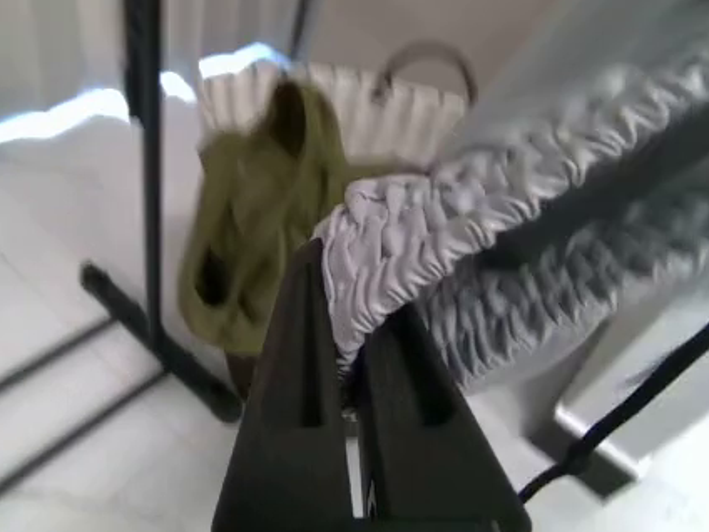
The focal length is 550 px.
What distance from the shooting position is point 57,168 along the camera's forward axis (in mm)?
1121

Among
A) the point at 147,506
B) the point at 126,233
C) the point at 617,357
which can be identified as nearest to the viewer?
the point at 147,506

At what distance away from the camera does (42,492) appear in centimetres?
68.1

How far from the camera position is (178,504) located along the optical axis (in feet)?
2.384

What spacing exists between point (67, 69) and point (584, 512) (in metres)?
1.329

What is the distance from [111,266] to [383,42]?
34.61 inches

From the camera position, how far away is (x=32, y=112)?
1.140 m

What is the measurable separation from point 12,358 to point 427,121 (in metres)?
0.733

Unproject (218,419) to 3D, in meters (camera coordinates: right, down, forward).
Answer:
(-0.213, 0.241, 0.836)

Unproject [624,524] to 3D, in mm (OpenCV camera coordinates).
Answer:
(419, 405, 895)

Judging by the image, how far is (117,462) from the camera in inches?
29.16

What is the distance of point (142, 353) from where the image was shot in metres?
0.872

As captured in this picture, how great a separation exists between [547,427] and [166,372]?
63.2 centimetres

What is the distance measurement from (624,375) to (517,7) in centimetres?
82.4

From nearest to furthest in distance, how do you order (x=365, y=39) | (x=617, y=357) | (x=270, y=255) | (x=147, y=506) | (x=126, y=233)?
(x=270, y=255) < (x=147, y=506) < (x=617, y=357) < (x=126, y=233) < (x=365, y=39)

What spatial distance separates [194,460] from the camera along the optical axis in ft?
2.551

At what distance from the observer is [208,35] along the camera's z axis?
145.1cm

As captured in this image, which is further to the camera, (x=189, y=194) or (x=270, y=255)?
(x=189, y=194)

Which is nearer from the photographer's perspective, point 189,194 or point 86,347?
point 86,347

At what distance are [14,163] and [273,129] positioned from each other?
2.850ft

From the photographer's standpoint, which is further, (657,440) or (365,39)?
(365,39)

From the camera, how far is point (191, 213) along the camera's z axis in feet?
3.744

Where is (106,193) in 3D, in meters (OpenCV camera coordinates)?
(-0.527, -0.156, 1.110)
